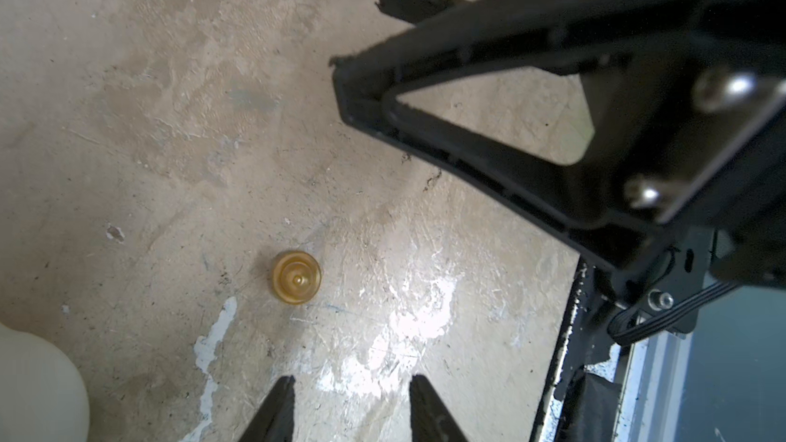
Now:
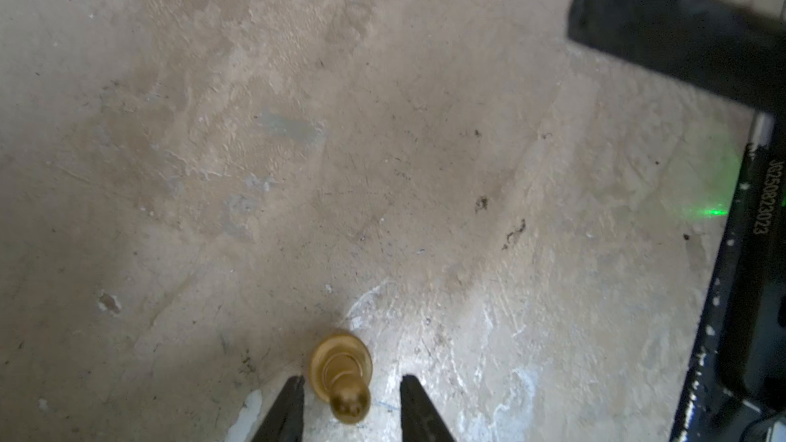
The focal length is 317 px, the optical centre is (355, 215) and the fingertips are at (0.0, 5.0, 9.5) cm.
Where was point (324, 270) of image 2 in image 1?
[283, 208]
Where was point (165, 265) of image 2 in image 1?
[158, 204]
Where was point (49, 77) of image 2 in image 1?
[61, 63]
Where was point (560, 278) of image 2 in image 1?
[470, 212]
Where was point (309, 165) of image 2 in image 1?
[270, 128]
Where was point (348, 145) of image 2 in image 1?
[300, 113]
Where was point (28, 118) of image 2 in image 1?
[46, 95]
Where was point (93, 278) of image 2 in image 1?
[102, 215]
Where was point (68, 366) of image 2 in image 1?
[85, 280]
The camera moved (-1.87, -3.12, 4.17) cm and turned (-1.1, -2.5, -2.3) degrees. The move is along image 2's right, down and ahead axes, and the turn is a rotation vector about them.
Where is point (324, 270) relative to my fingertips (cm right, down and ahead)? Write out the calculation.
In image 1: (283, 208)
Lens distortion: small
Without the rotation = (283, 208) rotated by (1.1, 2.5, 2.3) degrees = (298, 199)
Disparity in y = 199 − 270 = -71 px
Pixels from centre = 199 − 215 = -16 px
Depth = (focal length × move down − pixels from centre × move ahead) / disparity = (317 × (-3.12) − (-16) × 4.17) / (-71) = (-989.04 − (-66.72)) / (-71) = -922.32 / (-71) = 13.0 cm
Right of the camera ≈ -1.3 cm
Down from the camera ≈ 2.1 cm
Offset = (right, down, depth) − fingertips = (-1.3, 2.1, 13.0) − (0.0, 5.0, 9.5) = (-1.3, -2.9, 3.5) cm
If I closed now, would that point be between the fingertips? no
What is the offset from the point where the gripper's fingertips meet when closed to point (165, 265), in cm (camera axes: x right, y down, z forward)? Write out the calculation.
In image 1: (158, 204)
Lens distortion: small
Without the rotation = (158, 204) rotated by (1.1, 2.5, 2.3) degrees = (177, 191)
Disparity in y = 191 − 265 = -74 px
Pixels from centre = 191 − 215 = -24 px
Depth = (focal length × move down − pixels from centre × move ahead) / disparity = (317 × (-3.12) − (-24) × 4.17) / (-74) = (-989.04 − (-100.08)) / (-74) = -888.96 / (-74) = 12.0 cm
Right of the camera = (x − centre x) × depth / focal length = (165 − 355) × 12.0 / 317 = -7.2 cm
Down from the camera = (y − centre y) × depth / focal length = (265 − 215) × 12.0 / 317 = 1.9 cm
Offset = (right, down, depth) − fingertips = (-7.2, 1.9, 12.0) − (0.0, 5.0, 9.5) = (-7.2, -3.1, 2.5) cm
If I closed now, would that point be between the fingertips? no
